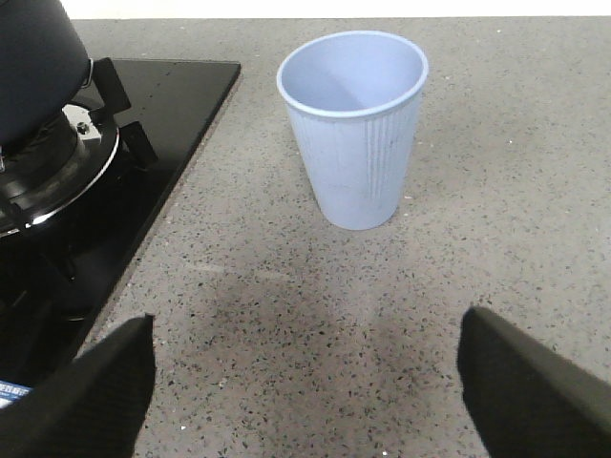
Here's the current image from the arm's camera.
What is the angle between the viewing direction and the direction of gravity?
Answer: Approx. 41°.
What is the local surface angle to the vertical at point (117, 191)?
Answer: Approx. 89°.
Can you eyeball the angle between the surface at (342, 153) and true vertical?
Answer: Approx. 9°.
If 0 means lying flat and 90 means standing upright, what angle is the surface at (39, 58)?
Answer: Approx. 85°.
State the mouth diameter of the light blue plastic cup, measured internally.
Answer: Approx. 3.0 inches.
